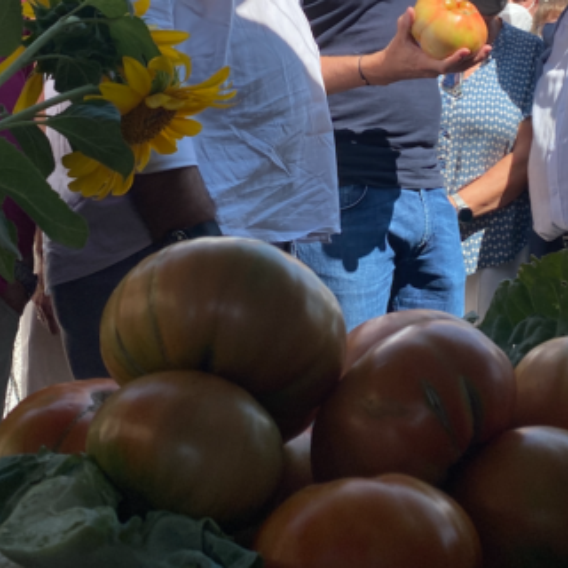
Q1. need distance the ribbed heirloom tomato at (229, 323) to the floral print dress at (489, 141)
(in meters)
A1. 1.30 meters

Q2. For this image, determine the depth of the surface at (293, 48). (in meters)
A2. 1.34 meters

Q3. Which of the two, the sunflower at (148, 119) or the floral print dress, is further from the camera?
A3. The floral print dress

